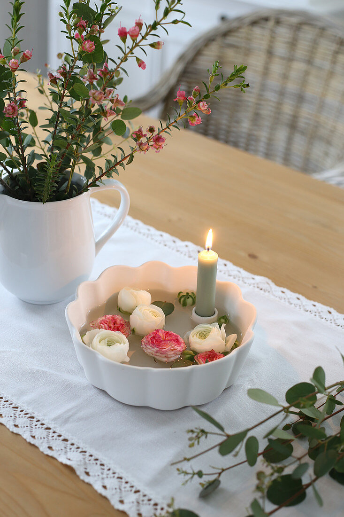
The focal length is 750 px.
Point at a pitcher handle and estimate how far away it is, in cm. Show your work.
Pixel: (118, 213)
Edge pixels: (96, 254), (119, 181)
Size in pixels = √((119 - 96)² + (254 - 181)²) = 77 px
Physical size ≈ 10.8 cm
Depth = focal length · physical size / size in pixels = 750 · 10.8 / 77 = 105.2 cm
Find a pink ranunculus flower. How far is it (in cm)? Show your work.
Pixel: (163, 345)
Edge pixels: (141, 341), (185, 348)
Size in pixels = √((185 - 141)² + (348 - 341)²) = 45 px
Physical size ≈ 5.3 cm
Depth = focal length · physical size / size in pixels = 750 · 5.3 / 45 = 88.3 cm
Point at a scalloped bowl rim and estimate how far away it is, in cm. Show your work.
Pixel: (151, 369)
Edge pixels: (66, 310), (253, 327)
Size in pixels = √((253 - 66)² + (327 - 310)²) = 188 px
Physical size ≈ 22.5 cm
Depth = focal length · physical size / size in pixels = 750 · 22.5 / 188 = 89.8 cm
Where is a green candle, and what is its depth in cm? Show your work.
Pixel: (206, 280)
Edge pixels: (204, 316), (210, 229)
Size in pixels = √((210 - 204)² + (316 - 229)²) = 87 px
Physical size ≈ 10.8 cm
Depth = focal length · physical size / size in pixels = 750 · 10.8 / 87 = 93.1 cm
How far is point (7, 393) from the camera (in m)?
0.907
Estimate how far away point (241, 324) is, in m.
0.946
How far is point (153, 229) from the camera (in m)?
1.282
